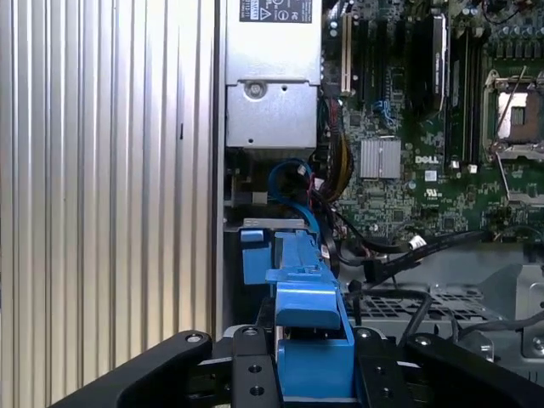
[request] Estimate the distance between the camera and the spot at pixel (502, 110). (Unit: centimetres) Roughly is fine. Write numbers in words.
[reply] thirty-seven centimetres
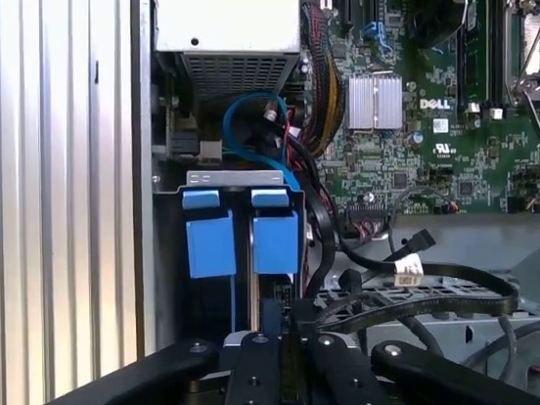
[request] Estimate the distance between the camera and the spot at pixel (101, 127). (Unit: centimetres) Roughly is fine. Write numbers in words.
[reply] thirty-two centimetres
